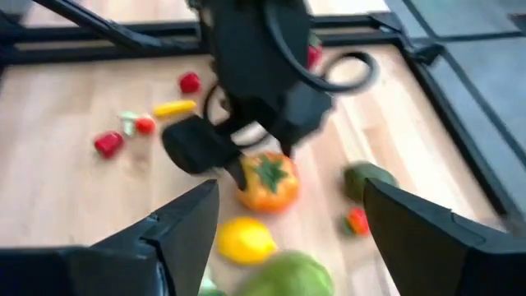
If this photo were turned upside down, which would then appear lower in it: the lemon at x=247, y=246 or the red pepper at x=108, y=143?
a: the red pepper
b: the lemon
a
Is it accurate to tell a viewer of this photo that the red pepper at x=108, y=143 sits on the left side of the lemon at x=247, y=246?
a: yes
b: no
a
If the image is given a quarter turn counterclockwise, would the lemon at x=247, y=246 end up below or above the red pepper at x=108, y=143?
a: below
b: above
b
